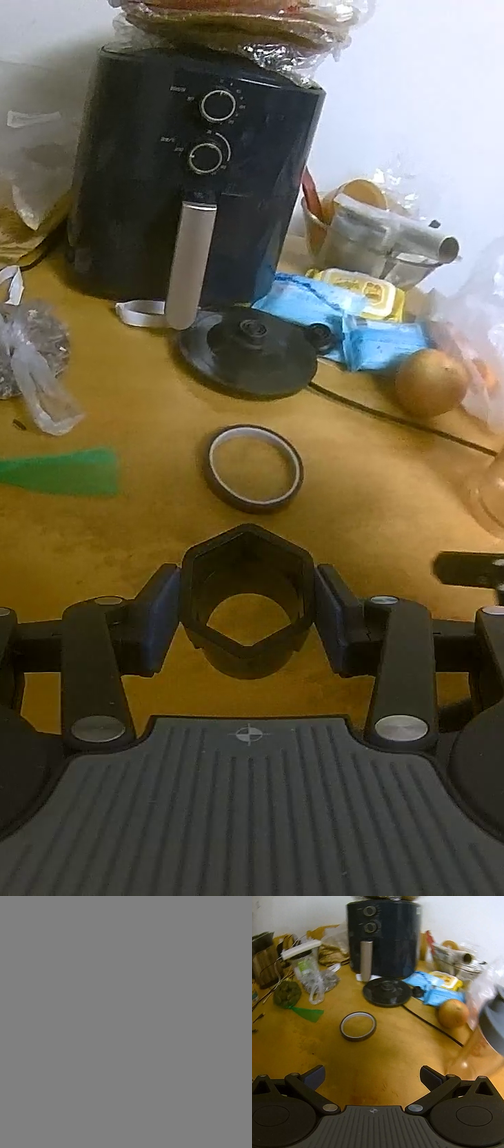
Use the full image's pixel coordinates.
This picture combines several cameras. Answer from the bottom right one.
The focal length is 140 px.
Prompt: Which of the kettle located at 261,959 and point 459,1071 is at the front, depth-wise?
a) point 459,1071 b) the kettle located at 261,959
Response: a

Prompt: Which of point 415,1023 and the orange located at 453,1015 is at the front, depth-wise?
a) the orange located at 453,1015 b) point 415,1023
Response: a

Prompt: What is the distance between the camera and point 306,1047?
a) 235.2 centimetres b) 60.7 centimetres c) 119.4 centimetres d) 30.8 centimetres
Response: d

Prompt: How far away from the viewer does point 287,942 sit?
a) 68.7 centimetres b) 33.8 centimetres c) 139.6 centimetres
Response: a

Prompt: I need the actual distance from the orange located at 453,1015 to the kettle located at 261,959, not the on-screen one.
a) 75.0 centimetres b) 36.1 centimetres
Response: a

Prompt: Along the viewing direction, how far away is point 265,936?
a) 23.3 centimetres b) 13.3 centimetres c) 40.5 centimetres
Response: c

